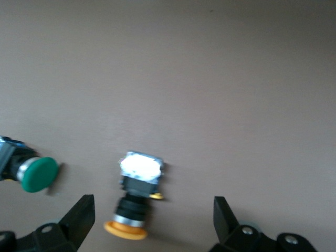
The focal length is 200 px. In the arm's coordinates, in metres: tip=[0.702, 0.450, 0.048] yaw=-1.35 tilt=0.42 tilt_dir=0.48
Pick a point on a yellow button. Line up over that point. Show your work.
Yellow button: pixel (135, 201)
Where the gripper would land: (164, 197)
Offset right in the image: about -0.023 m
Offset up in the image: about -0.002 m
Image right, in the arm's axes = (cos(yaw), sin(yaw)) = (cos(-1.35), sin(-1.35)) = (0.219, -0.976)
Image up, in the arm's axes = (-sin(yaw), cos(yaw)) = (0.976, 0.219)
Move = offset right * image right + offset up * image up = -0.023 * (0.219, -0.976) + (-0.002) * (0.976, 0.219) = (-0.007, 0.022) m
Goal = tip + move = (0.702, 0.450) + (-0.007, 0.022) = (0.695, 0.472) m
Distance to move = sqrt((-0.007)^2 + 0.022^2) = 0.023 m
Already lined up (within 0.02 m)? 0.023 >= 0.02, so no
